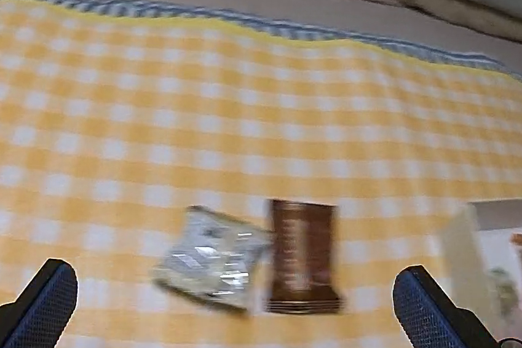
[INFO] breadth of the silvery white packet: 5.9 cm.
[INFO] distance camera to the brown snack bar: 27.1 cm.
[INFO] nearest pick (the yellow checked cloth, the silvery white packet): The silvery white packet.
